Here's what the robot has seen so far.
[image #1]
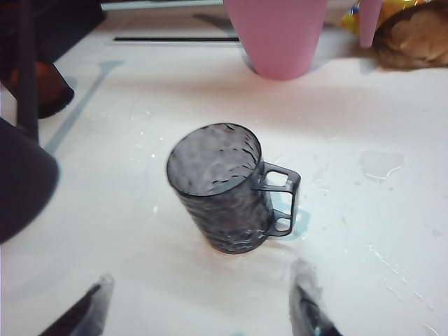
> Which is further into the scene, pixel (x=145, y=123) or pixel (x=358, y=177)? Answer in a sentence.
In this photo, of pixel (x=145, y=123) and pixel (x=358, y=177), the more distant one is pixel (x=145, y=123).
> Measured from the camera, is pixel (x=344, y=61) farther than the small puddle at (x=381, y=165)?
yes
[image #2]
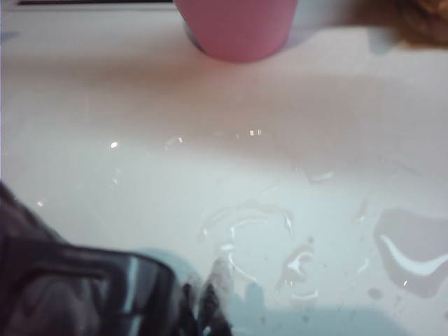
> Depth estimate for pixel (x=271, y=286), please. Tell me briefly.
The depth of pixel (x=271, y=286) is 154 mm.
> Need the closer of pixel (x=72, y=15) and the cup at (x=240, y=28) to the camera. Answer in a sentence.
When pixel (x=72, y=15) and the cup at (x=240, y=28) are compared by distance to the camera, the closer is the cup at (x=240, y=28).
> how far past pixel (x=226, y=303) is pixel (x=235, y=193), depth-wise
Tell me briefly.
The range offset of pixel (x=235, y=193) beyond pixel (x=226, y=303) is 38 mm.
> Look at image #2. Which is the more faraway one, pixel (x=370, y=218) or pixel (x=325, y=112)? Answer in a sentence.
Out of pixel (x=370, y=218) and pixel (x=325, y=112), the one further from the camera is pixel (x=325, y=112).
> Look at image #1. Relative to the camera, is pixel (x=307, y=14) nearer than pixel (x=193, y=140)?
no
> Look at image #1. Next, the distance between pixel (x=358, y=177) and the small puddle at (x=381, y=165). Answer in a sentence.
Between pixel (x=358, y=177) and the small puddle at (x=381, y=165), the distance is 28 mm.
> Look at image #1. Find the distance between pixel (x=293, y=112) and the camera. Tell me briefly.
Looking through the camera, pixel (x=293, y=112) is about 403 mm away.
